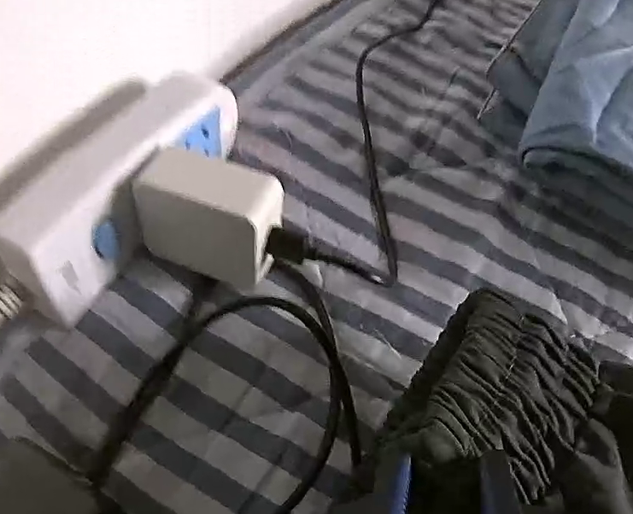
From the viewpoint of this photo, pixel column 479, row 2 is 367 mm away.
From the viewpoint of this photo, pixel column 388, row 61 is 309 mm away.
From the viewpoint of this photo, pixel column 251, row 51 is 310 mm away.
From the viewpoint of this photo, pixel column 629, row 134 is 232 mm away.
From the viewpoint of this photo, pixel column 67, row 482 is 140 mm away.
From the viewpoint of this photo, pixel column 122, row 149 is 194 mm away.
